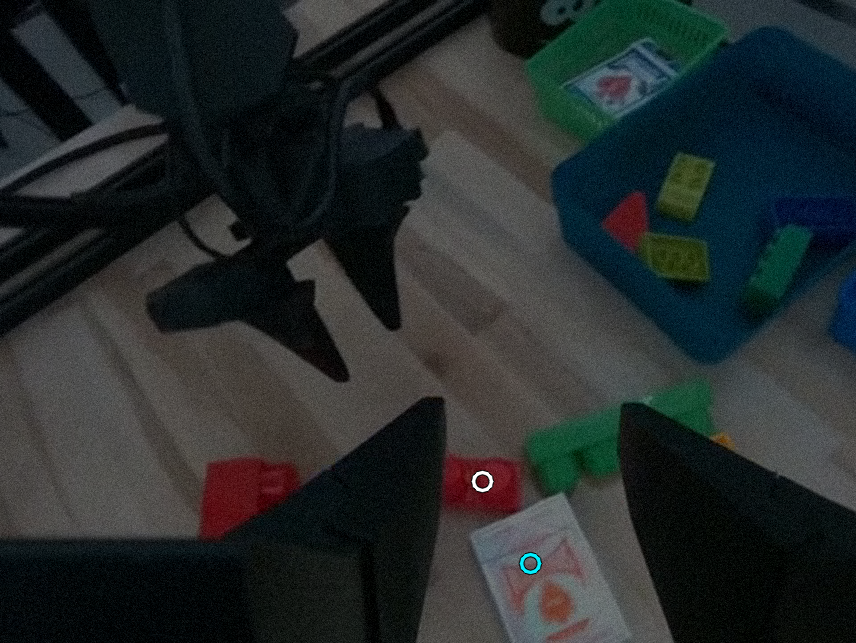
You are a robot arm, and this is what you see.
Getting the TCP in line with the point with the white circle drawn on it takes 9 mm to the left and 163 mm down.
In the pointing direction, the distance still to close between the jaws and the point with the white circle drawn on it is 207 mm.
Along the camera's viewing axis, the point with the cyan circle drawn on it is 354 mm out.
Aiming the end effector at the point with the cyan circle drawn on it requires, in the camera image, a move down.
